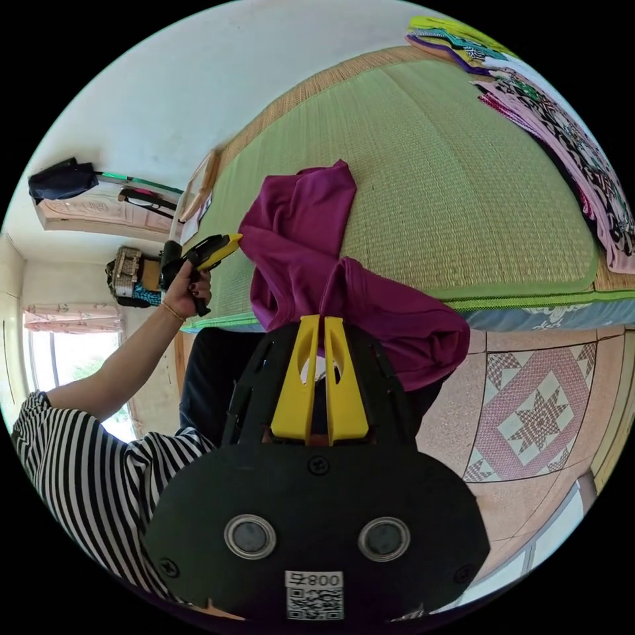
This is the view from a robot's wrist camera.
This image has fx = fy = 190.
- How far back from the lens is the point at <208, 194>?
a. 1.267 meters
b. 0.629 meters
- b
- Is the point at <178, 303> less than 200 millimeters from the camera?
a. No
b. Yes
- a
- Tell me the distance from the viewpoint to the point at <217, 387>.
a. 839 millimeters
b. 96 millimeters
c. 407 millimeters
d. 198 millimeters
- c
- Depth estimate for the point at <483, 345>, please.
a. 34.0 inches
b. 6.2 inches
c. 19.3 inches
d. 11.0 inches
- c
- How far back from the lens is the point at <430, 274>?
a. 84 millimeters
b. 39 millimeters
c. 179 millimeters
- c
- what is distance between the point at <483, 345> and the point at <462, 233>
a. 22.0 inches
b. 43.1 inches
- a
